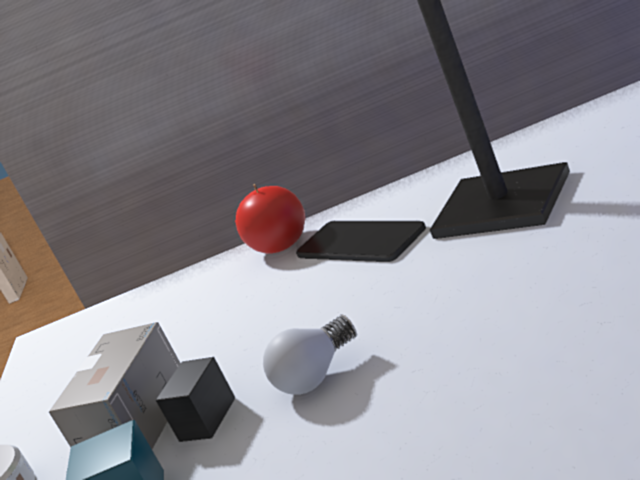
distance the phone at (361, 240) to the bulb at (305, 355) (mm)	267
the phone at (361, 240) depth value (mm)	1126
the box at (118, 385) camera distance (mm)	907
